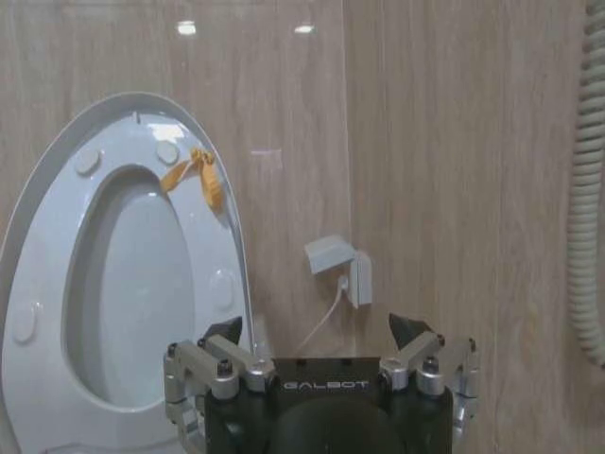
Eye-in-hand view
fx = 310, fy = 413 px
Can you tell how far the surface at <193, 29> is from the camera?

approx. 30.5 inches

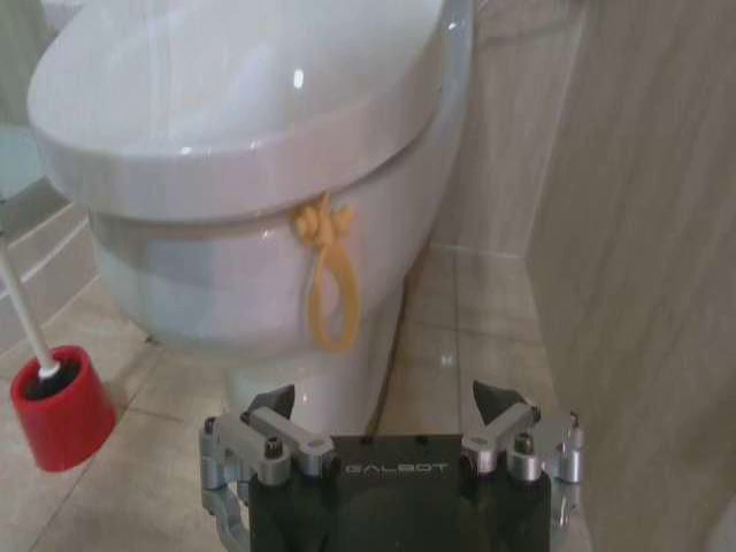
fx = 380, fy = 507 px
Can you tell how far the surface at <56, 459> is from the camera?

approx. 23.7 inches

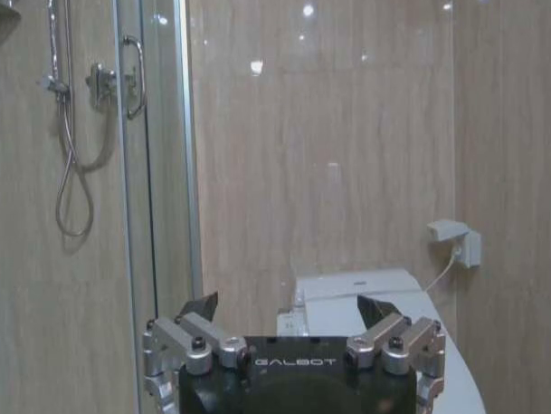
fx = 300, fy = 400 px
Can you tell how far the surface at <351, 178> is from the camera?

approx. 47.3 inches

